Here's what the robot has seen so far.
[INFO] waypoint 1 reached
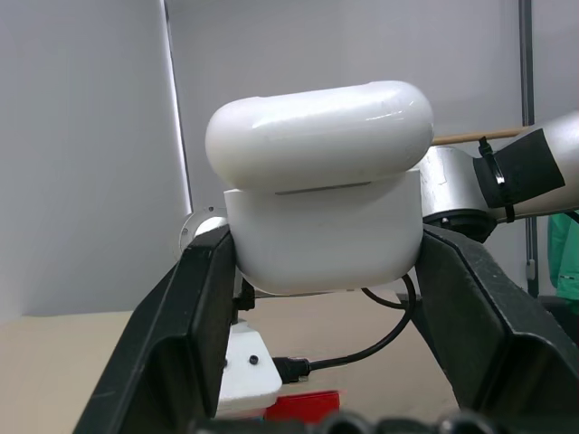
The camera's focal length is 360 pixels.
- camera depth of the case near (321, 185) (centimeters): 8
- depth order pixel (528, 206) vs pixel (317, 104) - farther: pixel (528, 206)
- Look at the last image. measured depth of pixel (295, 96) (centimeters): 8
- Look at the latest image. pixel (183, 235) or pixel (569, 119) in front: pixel (569, 119)
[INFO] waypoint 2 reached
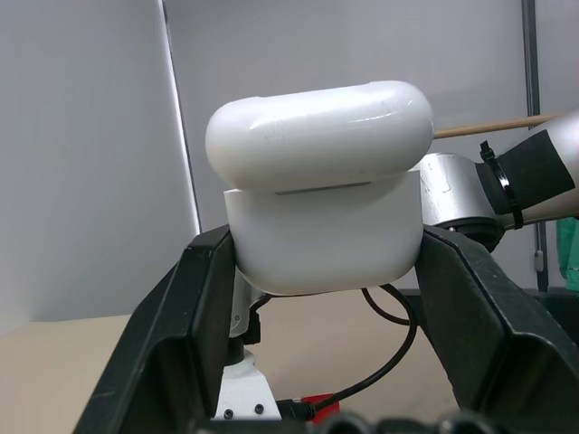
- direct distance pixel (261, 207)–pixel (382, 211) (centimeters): 3
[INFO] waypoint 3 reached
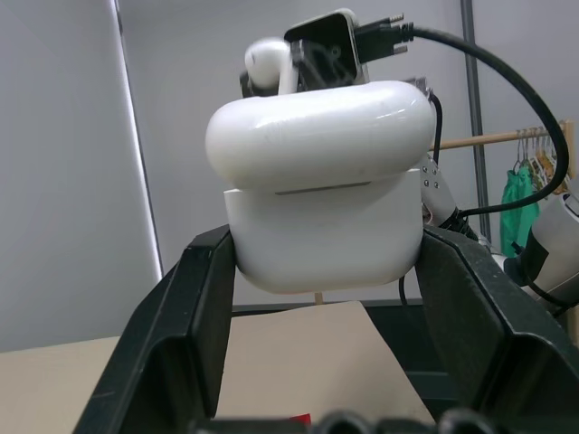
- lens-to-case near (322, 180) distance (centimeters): 8
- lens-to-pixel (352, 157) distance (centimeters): 7
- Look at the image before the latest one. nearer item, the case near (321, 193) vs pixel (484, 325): pixel (484, 325)
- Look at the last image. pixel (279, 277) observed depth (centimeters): 9
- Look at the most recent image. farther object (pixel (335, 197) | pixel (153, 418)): pixel (335, 197)
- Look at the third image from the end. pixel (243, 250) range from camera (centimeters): 9
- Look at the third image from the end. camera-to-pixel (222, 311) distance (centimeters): 8
